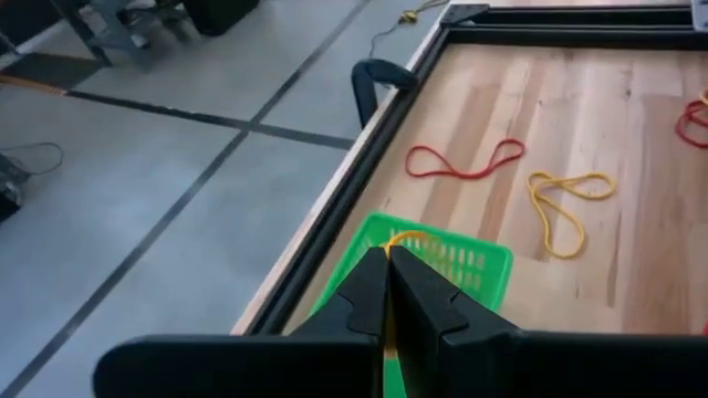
Operator: is the camera less than 4 m away from point (123, 71)
Reply YES or NO.
Robot: YES
Operator: camera to point (351, 59) distance pls
Robot: approximately 2.33 m
Operator: Could you tell me how far apart point (123, 71) and point (351, 59) really are?
Robot: approximately 2.03 m
Operator: In this picture, how far from the camera is point (373, 45)?
Robot: approximately 2.38 m
Operator: Along the viewing direction, how far away is point (267, 41)?
Robot: approximately 2.77 m
Operator: What's the distance from my viewpoint to point (52, 86)?
Robot: approximately 3.10 m
Operator: How long would a straight line from point (435, 37) to point (52, 86) be?
Robot: approximately 3.86 m
Operator: Who is nearer to the camera, point (435, 37) or point (222, 144)?
Robot: point (435, 37)
